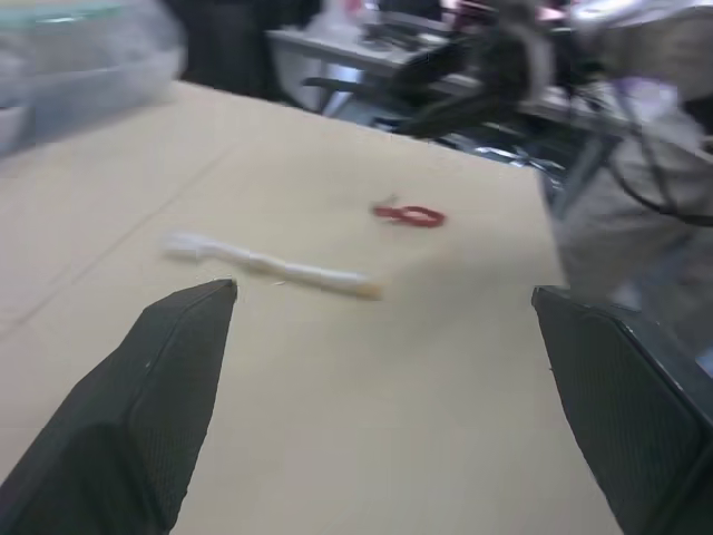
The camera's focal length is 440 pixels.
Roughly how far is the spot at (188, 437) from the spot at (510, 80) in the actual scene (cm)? around 30.8 centimeters
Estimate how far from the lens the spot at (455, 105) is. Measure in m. around 0.307 meters
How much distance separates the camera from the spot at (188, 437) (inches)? around 2.9 inches
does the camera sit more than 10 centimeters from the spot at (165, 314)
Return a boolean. false
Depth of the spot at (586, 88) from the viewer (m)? around 0.344 meters
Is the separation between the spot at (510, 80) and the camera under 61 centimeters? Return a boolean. true
